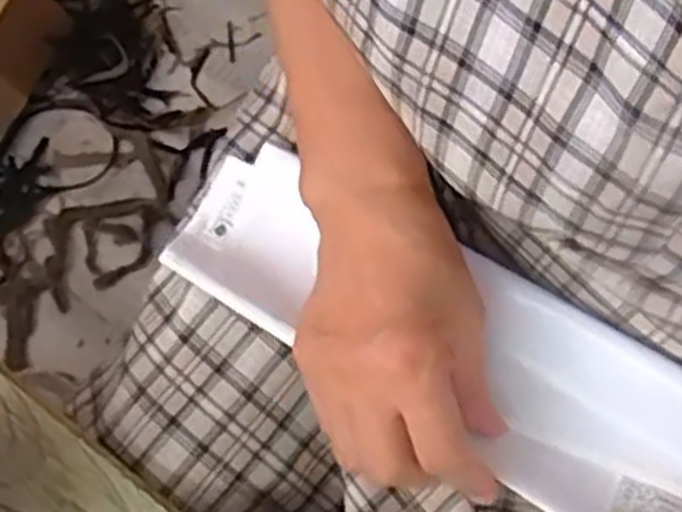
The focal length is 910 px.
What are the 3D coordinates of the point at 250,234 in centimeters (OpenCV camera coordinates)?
(-4.4, -1.1, 44.6)

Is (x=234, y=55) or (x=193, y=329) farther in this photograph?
(x=234, y=55)

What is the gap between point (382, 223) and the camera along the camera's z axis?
38.1cm

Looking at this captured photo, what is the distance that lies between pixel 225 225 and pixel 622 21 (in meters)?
0.253

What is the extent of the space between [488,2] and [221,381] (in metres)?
0.232

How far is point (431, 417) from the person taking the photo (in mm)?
360

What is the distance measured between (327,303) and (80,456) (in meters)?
0.130

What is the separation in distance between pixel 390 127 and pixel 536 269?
3.96 inches

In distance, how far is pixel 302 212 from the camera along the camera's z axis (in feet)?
1.447

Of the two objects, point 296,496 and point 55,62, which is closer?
point 296,496

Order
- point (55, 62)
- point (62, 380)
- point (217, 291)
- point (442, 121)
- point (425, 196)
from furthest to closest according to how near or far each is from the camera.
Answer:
point (55, 62) > point (62, 380) > point (217, 291) > point (425, 196) > point (442, 121)

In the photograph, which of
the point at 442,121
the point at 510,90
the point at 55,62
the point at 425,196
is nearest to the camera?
the point at 510,90

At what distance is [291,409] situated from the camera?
441 mm

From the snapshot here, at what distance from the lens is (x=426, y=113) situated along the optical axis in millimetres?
320

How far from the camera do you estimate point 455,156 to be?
0.325 meters

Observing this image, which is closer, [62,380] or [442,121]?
[442,121]

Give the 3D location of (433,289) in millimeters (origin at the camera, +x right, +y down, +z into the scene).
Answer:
(38, 14, 370)

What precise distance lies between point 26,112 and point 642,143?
35.57 inches

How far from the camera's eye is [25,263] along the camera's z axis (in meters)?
1.005

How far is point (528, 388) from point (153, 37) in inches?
30.03

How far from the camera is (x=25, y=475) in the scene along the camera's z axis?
418mm

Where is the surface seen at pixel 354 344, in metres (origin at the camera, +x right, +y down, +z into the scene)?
(0.006, 0.036, 0.367)

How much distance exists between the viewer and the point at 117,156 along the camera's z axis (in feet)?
3.380
